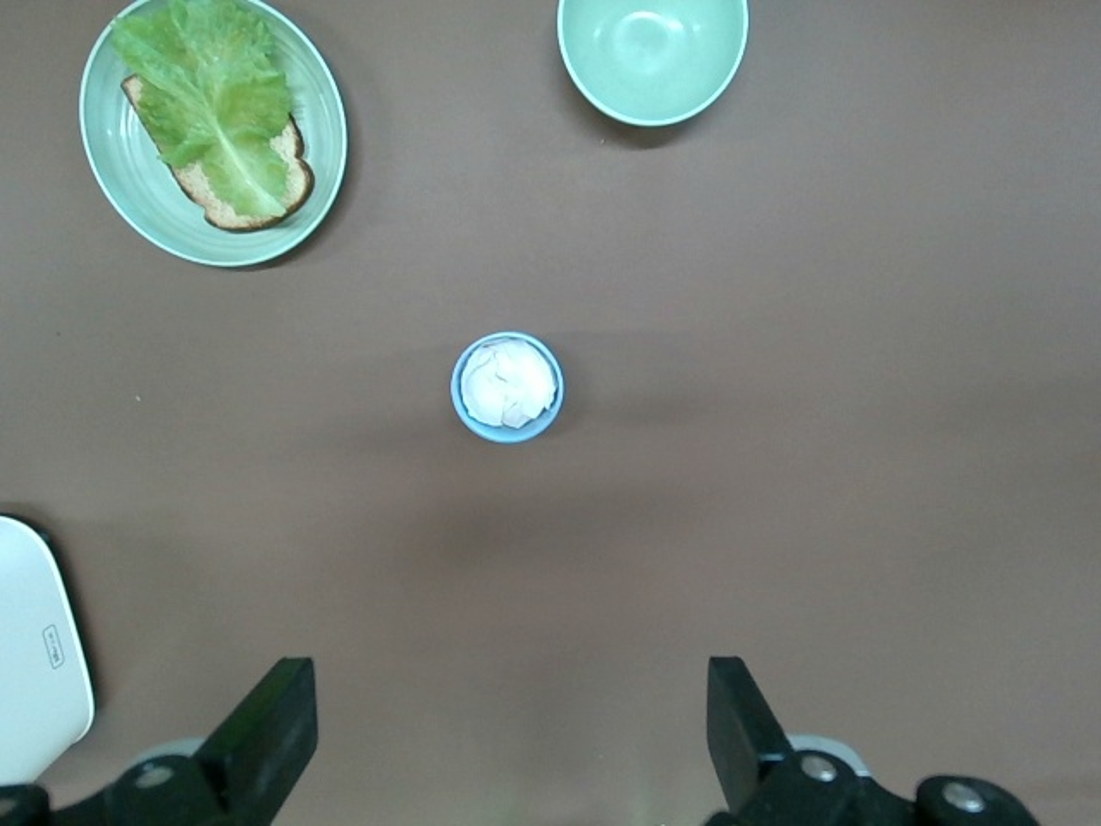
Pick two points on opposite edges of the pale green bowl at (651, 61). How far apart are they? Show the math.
Actual span ≈ 12.5 cm
Edge pixels: (565, 63), (738, 63)
Span in the image = 738 − 565 = 173 px
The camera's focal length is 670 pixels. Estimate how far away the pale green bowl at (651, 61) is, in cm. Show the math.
Depth = focal length × actual span ÷ span in the image = 670 × 12.5 ÷ 173 = 48.4 cm
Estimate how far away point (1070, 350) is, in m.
0.575
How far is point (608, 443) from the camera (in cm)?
58.7
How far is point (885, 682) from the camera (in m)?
0.643
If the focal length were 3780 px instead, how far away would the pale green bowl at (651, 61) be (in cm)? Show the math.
Depth = focal length × actual span ÷ span in the image = 3780 × 12.5 ÷ 173 = 273.1 cm
